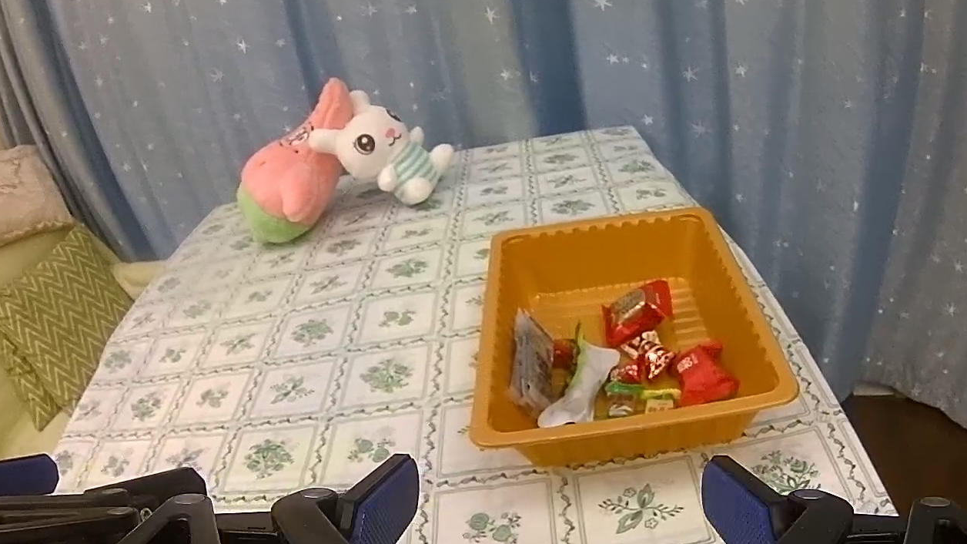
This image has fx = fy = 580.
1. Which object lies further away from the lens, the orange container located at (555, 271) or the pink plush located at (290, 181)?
The pink plush
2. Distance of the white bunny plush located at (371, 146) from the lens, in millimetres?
729 mm
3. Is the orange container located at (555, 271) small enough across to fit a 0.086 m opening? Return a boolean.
False
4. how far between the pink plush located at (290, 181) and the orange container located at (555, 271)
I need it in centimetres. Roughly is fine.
40 cm
